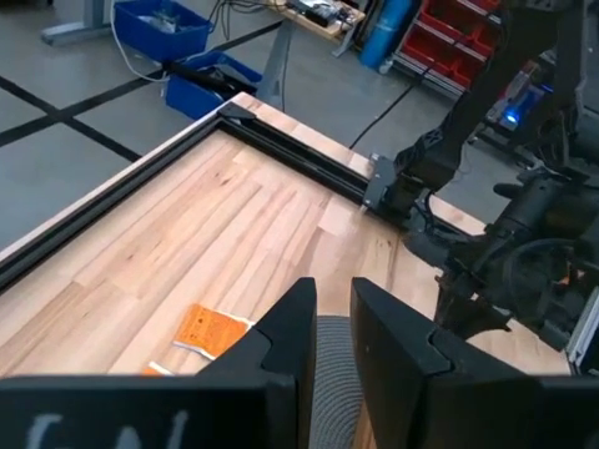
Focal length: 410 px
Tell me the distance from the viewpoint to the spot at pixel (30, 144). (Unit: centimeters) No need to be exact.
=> Roughly 171 centimeters.
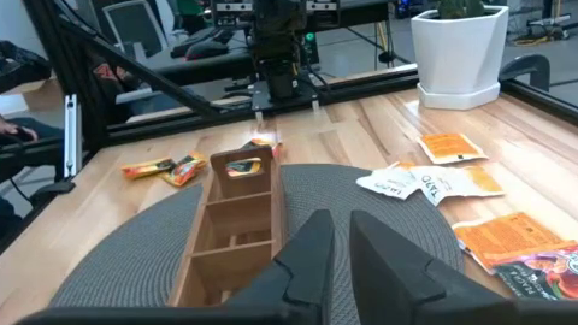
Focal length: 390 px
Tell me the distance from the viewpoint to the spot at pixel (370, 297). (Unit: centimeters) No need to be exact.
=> Roughly 9 centimeters.
